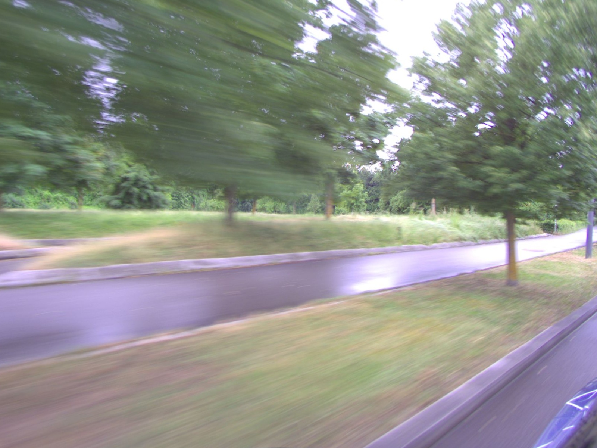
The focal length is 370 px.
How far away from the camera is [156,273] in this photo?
7540 millimetres

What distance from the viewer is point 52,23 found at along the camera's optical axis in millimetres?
1195

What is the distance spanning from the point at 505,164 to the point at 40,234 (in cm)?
1499

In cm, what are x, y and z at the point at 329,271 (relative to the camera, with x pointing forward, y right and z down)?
(869, 71, 108)

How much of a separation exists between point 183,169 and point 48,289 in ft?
18.0

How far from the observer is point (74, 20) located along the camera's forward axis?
112cm

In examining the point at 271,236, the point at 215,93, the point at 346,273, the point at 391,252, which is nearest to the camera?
the point at 215,93

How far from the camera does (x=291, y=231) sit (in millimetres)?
12056

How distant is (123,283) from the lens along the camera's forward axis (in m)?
6.54

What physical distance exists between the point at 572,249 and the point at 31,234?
2351 cm

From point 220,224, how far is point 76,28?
9.65 meters

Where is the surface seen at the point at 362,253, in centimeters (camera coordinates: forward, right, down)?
(1239, 210, 93)

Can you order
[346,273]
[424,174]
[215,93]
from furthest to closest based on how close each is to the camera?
[346,273]
[424,174]
[215,93]

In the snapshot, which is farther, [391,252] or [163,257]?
[391,252]

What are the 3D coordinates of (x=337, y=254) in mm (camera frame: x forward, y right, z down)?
(11621, 1203, 896)

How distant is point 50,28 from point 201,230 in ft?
30.3

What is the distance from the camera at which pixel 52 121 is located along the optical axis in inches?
61.3

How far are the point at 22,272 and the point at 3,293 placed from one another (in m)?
0.80

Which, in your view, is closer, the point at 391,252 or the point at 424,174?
the point at 424,174

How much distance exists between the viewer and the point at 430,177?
7880 mm

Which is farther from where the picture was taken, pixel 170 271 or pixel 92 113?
pixel 170 271

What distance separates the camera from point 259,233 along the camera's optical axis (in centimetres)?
1099

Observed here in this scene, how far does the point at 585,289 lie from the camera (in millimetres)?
7948
